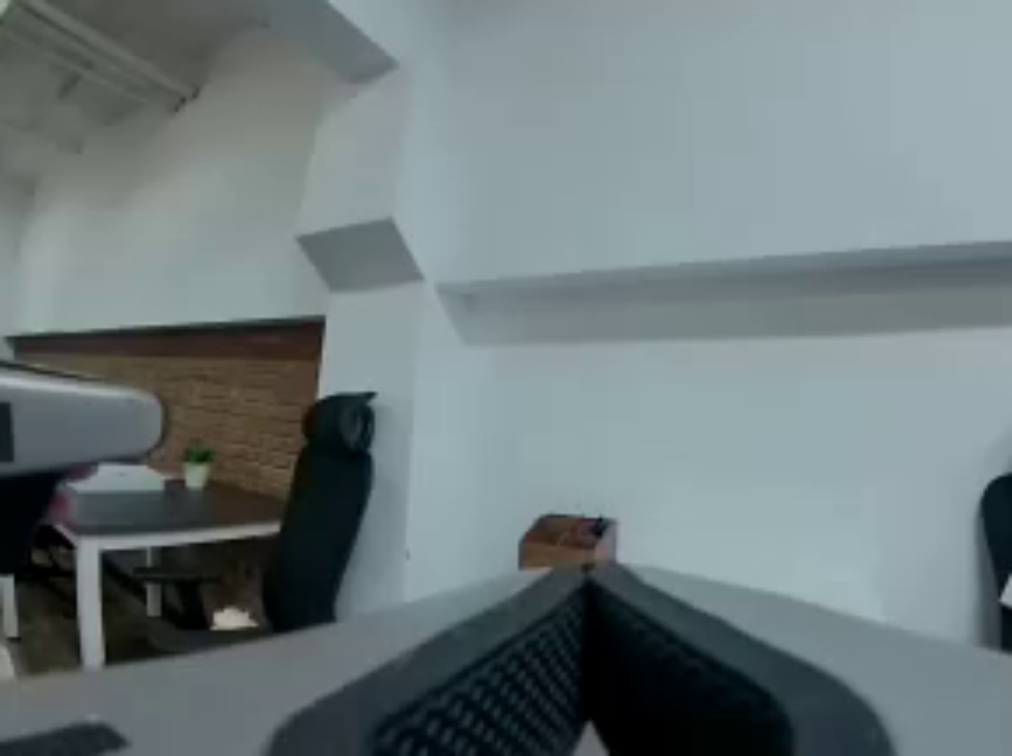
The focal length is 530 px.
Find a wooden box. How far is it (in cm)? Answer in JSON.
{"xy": [569, 540], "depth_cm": 118.1}
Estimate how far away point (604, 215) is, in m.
1.32
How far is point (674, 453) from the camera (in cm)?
128.0
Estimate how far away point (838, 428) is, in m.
1.15
